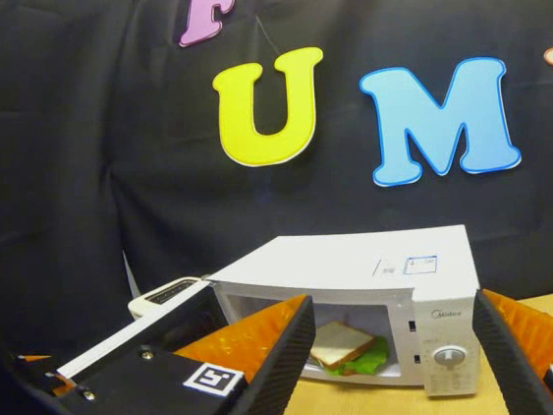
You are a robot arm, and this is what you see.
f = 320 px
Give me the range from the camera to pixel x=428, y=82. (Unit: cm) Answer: Depth: 59.7 centimeters.
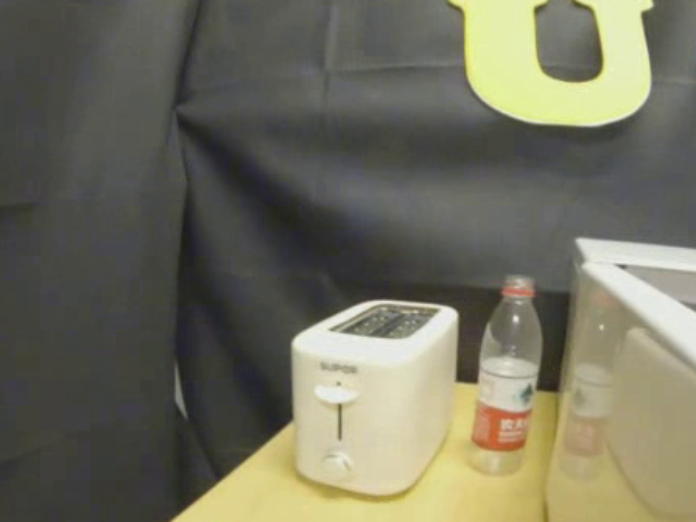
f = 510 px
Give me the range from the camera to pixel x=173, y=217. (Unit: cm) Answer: Depth: 82.4 centimeters.
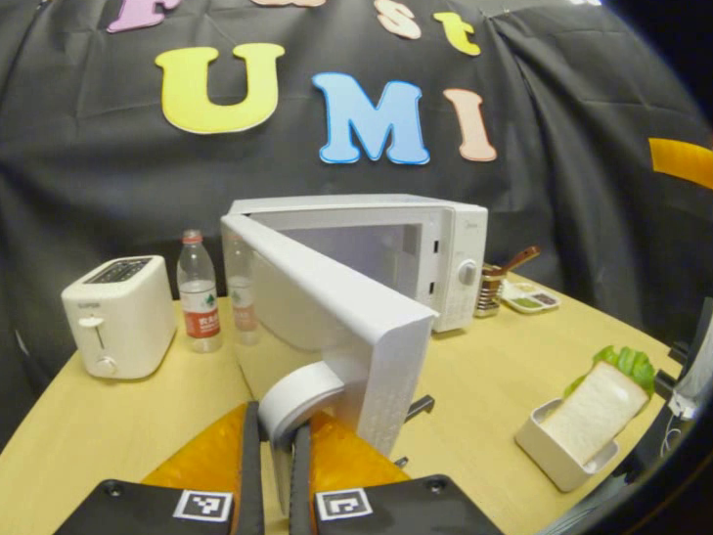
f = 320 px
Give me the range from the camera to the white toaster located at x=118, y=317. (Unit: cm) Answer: Depth: 34.0 centimeters.
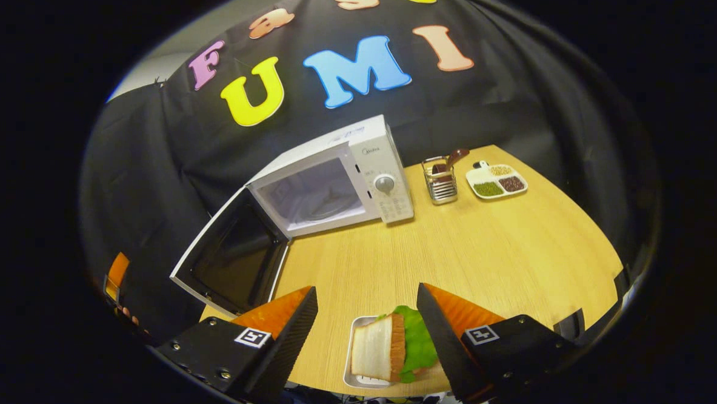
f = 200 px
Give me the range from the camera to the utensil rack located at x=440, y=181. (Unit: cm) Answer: Depth: 44.1 centimeters.
